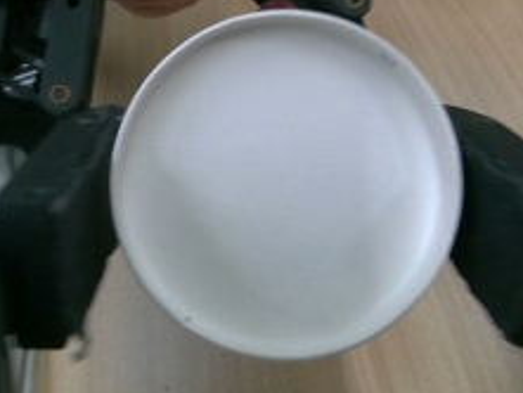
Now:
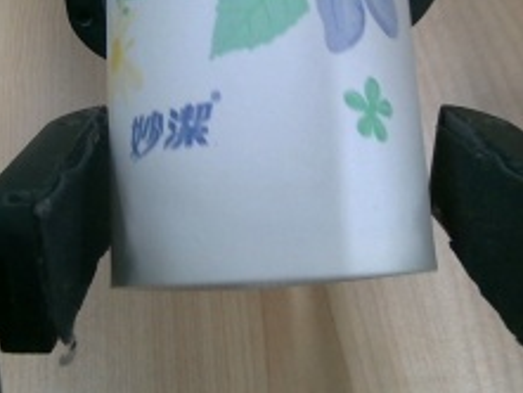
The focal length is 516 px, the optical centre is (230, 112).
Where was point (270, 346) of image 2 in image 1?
out of view
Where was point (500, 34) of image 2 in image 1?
hidden
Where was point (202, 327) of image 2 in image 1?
out of view
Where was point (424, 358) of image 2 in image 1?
out of view
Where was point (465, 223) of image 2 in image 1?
on the gripper
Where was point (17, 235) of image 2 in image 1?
on the gripper
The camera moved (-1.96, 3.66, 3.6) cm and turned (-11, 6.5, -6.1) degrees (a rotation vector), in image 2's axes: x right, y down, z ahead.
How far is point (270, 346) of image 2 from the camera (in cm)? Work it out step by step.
Match in image 1: out of view, so can't triangulate
Depth by eye ≈ 15.4 cm
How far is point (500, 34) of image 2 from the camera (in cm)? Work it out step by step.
Match in image 1: hidden, so can't triangulate
Depth by eye ≈ 19.1 cm
